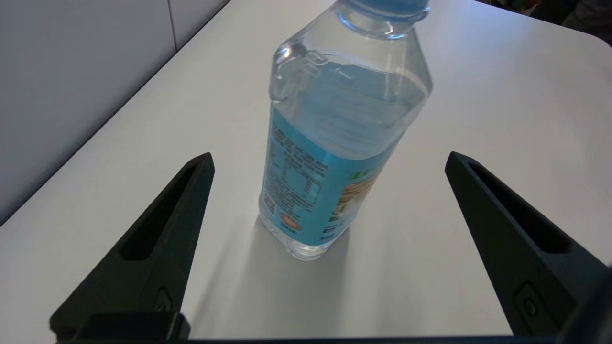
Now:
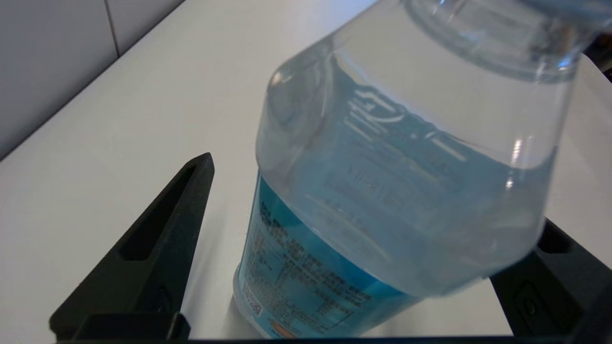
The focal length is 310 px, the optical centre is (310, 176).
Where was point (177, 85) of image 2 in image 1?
[220, 73]
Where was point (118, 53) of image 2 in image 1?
[176, 49]
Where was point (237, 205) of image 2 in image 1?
[263, 160]
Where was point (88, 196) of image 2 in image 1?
[159, 149]
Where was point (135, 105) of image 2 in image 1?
[189, 87]
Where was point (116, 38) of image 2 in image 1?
[176, 37]
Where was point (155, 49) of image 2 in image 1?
[203, 45]
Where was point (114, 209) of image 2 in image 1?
[177, 158]
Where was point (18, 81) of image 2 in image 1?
[115, 69]
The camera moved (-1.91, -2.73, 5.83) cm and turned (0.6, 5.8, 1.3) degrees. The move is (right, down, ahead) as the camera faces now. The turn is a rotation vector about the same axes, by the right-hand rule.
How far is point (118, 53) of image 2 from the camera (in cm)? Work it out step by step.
Match in image 1: (176, 49)
Lens distortion: small
Without the rotation = (176, 49) rotated by (-0.6, -5.8, -1.3) degrees = (135, 50)
Parallax in x = 135 - 118 = 17 px
Pixels from centre = 135 - 310 = -175 px
Depth = (focal length * move right - pixels from centre * move ahead) / parallax = (310 * (-1.91) - (-175) * 5.83) / 17 = (-592.1 - (-1020.25)) / 17 = 428.15 / 17 = 25.2 cm
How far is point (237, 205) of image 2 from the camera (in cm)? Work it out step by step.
Match in image 1: (263, 160)
Lens distortion: small
Without the rotation = (263, 160) rotated by (-0.6, -5.8, -1.3) degrees = (230, 164)
Parallax in y = 164 - 205 = -41 px
Pixels from centre = 164 - 176 = -12 px
Depth = (focal length * move down - pixels from centre * move ahead) / parallax = (310 * (-2.73) - (-12) * 5.83) / (-41) = (-846.3 - (-69.96)) / (-41) = -776.34 / (-41) = 18.9 cm
